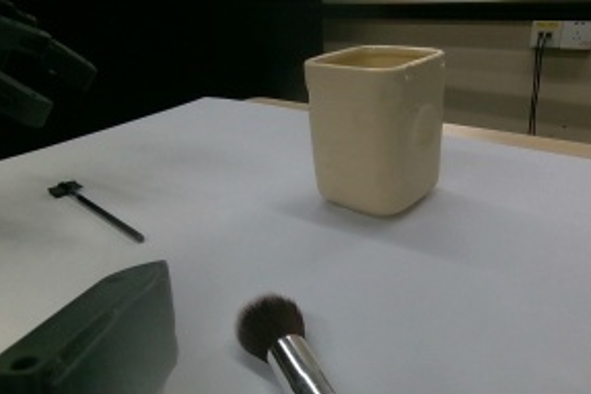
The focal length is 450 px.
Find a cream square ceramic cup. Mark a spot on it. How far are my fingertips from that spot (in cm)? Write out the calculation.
Where the fingertips would meet: pixel (382, 272), depth ≈ 11.2 cm
Cream square ceramic cup: pixel (375, 85), depth ≈ 28.1 cm
Forward = object depth − fingertip depth = 28.1 − 11.2 = 16.9 cm
Right of the fingertips ≈ 0.9 cm
Down from the fingertips ≈ -10.7 cm
Distance = √(forward² + right² + down²) = √(16.9² + 0.9² + (-10.7)²) = 20.0 cm
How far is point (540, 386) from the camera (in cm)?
19.9
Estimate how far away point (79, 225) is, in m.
0.36
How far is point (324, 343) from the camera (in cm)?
23.2
